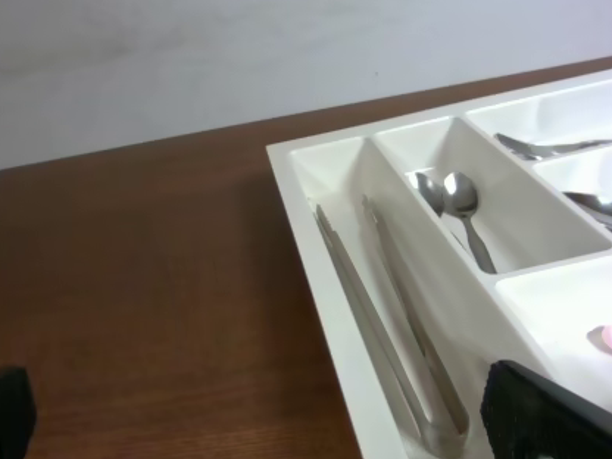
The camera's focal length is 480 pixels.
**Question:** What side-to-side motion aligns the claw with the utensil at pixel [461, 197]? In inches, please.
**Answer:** 7 inches right.

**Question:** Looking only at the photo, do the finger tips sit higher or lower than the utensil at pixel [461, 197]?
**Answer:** Lower.

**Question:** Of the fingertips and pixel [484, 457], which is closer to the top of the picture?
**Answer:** The fingertips.

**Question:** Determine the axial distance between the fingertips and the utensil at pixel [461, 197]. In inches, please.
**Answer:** 12 inches.

